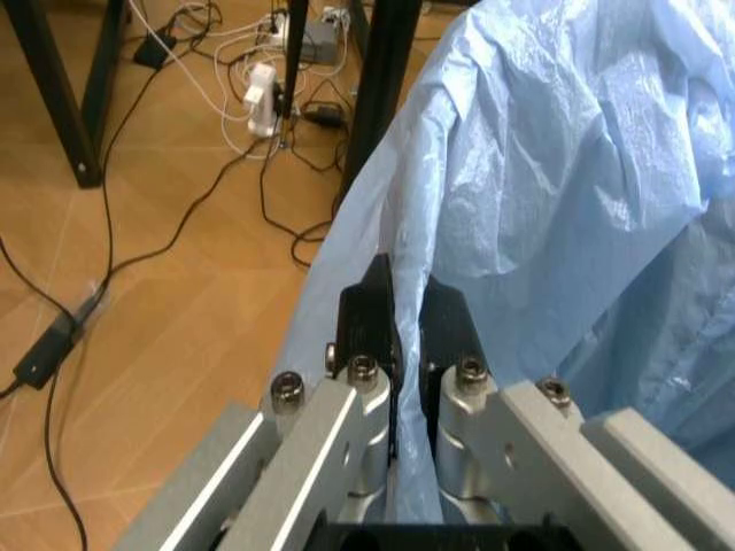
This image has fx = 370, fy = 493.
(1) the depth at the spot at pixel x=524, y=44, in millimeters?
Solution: 116
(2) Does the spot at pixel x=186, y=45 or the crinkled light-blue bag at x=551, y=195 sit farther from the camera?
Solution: spot at pixel x=186, y=45
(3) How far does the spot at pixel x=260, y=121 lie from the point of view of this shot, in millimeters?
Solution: 1246
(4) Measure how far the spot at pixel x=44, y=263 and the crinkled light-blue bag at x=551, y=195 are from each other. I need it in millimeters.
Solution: 1165
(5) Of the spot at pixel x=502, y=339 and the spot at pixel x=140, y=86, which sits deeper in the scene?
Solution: spot at pixel x=140, y=86
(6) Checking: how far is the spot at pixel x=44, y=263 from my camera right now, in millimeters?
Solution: 911
